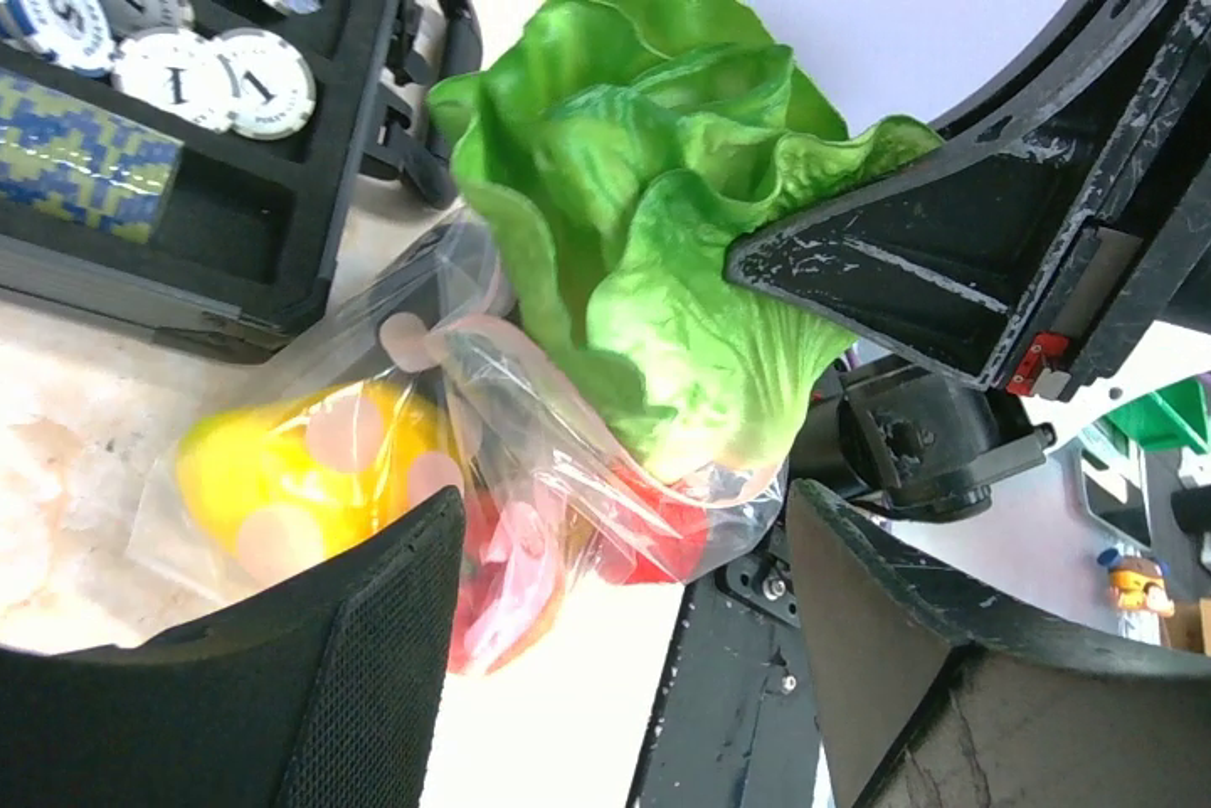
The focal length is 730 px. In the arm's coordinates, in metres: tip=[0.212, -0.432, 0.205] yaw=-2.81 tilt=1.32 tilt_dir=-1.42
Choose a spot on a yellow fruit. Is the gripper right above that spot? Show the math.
Yellow fruit: at (301, 480)
Going straight down, the gripper lands at: (359, 599)
Offset right in the picture ≈ -0.044 m
Offset up in the picture ≈ 0.022 m
Picture right, in the arm's axes = (cos(yaw), sin(yaw)) = (cos(-2.81), sin(-2.81)) = (-0.946, -0.326)
Picture up, in the arm's axes = (-sin(yaw), cos(yaw)) = (0.326, -0.946)
Move = offset right · picture right + offset up · picture up = -0.044 · (-0.946, -0.326) + 0.022 · (0.326, -0.946) = (0.049, -0.006) m
New position = tip + move = (0.212, -0.432) + (0.049, -0.006) = (0.261, -0.438) m
Length of the move = √(0.049² + (-0.006)²) = 0.049 m
Lined up (within 0.02 m)? 0.049 ≥ 0.02, so no
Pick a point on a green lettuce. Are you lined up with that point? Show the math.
Green lettuce: at (646, 221)
Going straight down, the gripper lands at: (359, 599)
Offset right in the picture ≈ 0.009 m
Offset up in the picture ≈ 0.076 m
Picture right, in the arm's axes = (cos(yaw), sin(yaw)) = (cos(-2.81), sin(-2.81)) = (-0.946, -0.326)
Picture up, in the arm's axes = (-sin(yaw), cos(yaw)) = (0.326, -0.946)
Move = offset right · picture right + offset up · picture up = 0.009 · (-0.946, -0.326) + 0.076 · (0.326, -0.946) = (0.016, -0.075) m
New position = tip + move = (0.212, -0.432) + (0.016, -0.075) = (0.228, -0.507) m
Length of the move = √(0.016² + (-0.075)²) = 0.077 m
Lined up (within 0.02 m)? 0.077 ≥ 0.02, so no
